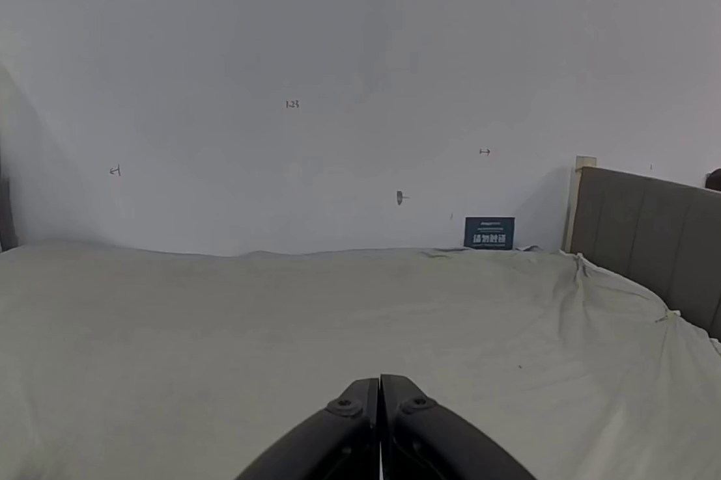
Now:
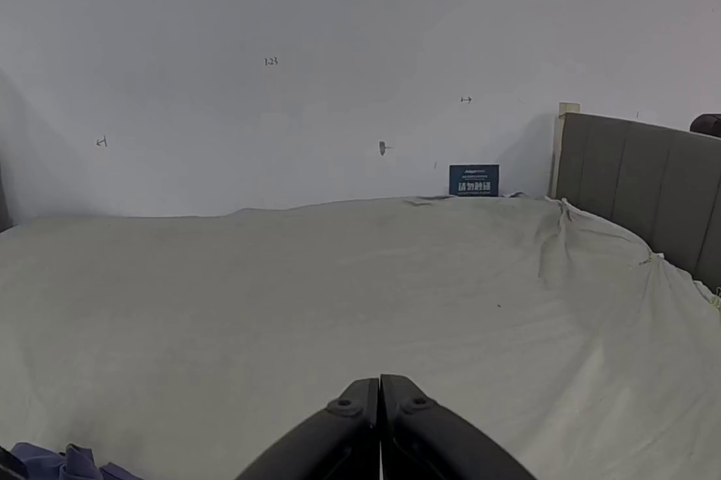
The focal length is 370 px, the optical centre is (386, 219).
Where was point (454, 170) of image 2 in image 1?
[470, 222]
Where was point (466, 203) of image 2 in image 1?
[482, 256]
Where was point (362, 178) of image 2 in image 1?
[377, 227]
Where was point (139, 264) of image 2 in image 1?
[148, 302]
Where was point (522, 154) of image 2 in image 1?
[538, 207]
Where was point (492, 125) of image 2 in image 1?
[509, 178]
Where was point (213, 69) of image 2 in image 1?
[233, 107]
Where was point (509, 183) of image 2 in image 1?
[524, 236]
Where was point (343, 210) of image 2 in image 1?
[358, 259]
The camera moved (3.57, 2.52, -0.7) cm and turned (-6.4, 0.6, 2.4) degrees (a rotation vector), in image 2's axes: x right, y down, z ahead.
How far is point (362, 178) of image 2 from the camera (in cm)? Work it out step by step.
Same point in image 1: (377, 227)
Lens distortion: small
With the camera's turn undone = (377, 227) rotated by (6.4, -0.6, -2.4) degrees = (373, 186)
Parallax in x = 373 - 362 = 11 px
Pixels from centre = 373 - 386 = -13 px
Depth = (focal length × move right - pixels from centre × move ahead) / parallax = (370 × 3.57 - (-13) × (-0.7)) / 11 = (1320.9 - 9.1) / 11 = 1311.8 / 11 = 119.3 cm
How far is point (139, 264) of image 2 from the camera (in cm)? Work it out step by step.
Same point in image 1: (148, 302)
Lens distortion: too large to triangulate
Estimated depth ≈ 71.7 cm
